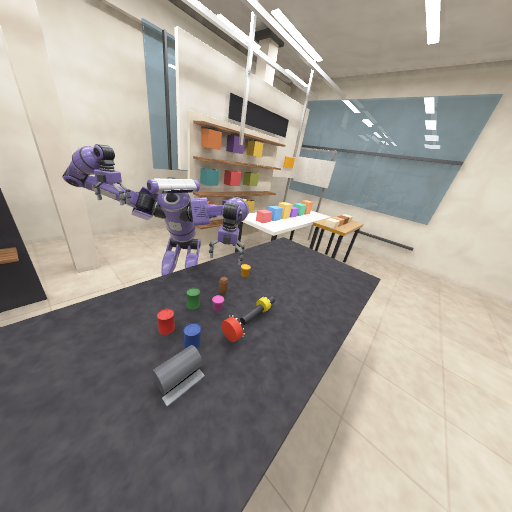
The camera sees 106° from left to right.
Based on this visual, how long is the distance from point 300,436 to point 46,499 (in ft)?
4.164

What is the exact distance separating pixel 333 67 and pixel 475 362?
5124 mm

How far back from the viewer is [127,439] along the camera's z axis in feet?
1.732

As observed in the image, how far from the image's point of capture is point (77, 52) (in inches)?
91.17

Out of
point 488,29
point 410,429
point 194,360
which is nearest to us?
point 194,360

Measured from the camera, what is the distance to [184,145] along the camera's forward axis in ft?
7.816

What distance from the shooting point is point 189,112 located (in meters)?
2.233

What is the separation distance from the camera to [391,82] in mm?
3571

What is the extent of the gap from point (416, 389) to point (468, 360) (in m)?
0.942

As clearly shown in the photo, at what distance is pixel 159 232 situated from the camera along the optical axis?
12.016ft

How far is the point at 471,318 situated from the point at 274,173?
3.863 meters

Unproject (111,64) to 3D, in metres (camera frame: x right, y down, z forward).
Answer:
(-1.917, -2.541, 2.556)

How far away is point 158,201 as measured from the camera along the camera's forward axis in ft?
4.284

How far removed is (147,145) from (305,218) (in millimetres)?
2905

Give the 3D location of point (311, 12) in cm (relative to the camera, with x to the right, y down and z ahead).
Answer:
(71.9, -315.6, 249.6)

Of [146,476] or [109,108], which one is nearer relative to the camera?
[146,476]

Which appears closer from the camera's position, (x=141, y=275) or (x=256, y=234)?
(x=141, y=275)

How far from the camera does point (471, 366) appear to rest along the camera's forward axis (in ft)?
6.430

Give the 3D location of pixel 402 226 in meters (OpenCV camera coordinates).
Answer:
(3.036, -0.611, 3.992)

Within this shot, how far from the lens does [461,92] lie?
10.078ft

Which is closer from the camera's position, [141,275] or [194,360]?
[194,360]

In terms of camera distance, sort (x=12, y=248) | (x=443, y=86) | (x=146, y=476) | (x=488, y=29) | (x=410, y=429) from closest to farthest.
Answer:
(x=146, y=476) → (x=410, y=429) → (x=12, y=248) → (x=488, y=29) → (x=443, y=86)

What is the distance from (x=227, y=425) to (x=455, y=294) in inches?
173.95
